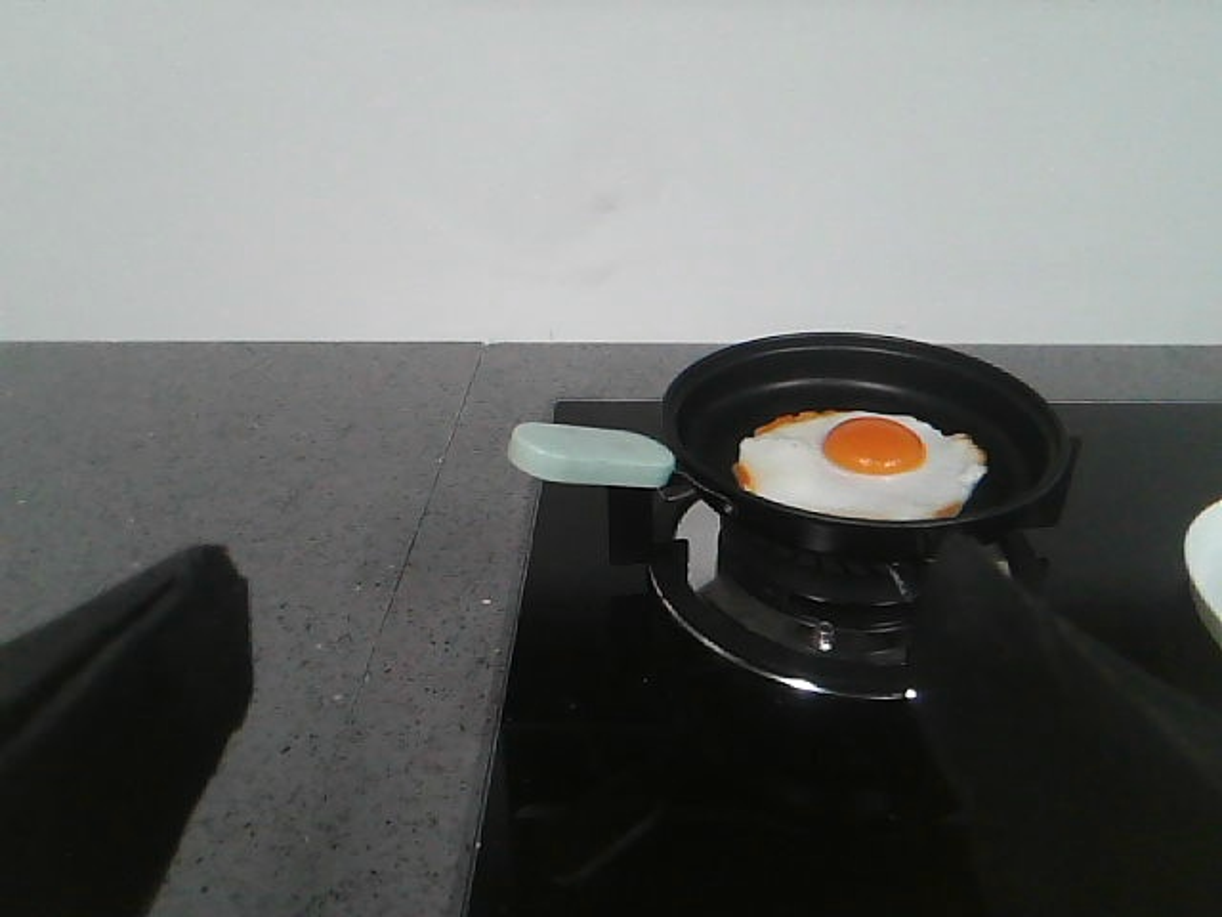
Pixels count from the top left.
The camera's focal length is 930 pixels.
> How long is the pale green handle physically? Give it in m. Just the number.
0.062
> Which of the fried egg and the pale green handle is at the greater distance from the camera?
fried egg
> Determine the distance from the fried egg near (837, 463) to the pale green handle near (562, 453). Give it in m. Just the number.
0.132
